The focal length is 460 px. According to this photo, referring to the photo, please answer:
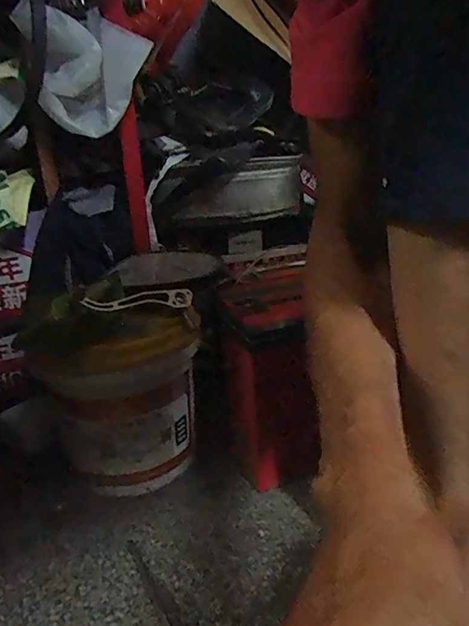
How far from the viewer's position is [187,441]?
0.491 metres

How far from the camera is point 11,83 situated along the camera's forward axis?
48.0 centimetres

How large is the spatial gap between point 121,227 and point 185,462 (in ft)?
0.924

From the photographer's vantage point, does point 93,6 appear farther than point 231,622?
Yes

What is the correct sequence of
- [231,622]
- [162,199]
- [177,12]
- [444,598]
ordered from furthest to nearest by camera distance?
[177,12] > [162,199] > [231,622] > [444,598]

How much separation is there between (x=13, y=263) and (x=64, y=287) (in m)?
0.070

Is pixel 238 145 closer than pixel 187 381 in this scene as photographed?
No

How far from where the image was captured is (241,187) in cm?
58.6

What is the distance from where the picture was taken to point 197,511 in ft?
1.478

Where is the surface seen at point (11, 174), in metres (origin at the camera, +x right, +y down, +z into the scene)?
(-0.250, -0.155, 0.512)

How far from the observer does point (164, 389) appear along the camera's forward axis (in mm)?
455

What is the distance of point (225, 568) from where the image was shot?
38.9 cm

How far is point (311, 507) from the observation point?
1.471 ft

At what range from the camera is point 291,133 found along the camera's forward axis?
638 millimetres

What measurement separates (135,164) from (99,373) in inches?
10.40

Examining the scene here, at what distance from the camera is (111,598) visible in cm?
37.0

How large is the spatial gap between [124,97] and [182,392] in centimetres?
30.3

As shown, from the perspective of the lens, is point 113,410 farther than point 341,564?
Yes

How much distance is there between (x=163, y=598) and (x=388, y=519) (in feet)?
0.844

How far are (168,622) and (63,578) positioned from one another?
101 mm

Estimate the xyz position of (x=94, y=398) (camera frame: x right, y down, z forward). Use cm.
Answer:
(-12.9, 7.9, 42.9)

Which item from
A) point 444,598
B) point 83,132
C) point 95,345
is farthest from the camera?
point 83,132

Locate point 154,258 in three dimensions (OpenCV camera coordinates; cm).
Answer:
(-9.4, -6.4, 54.0)
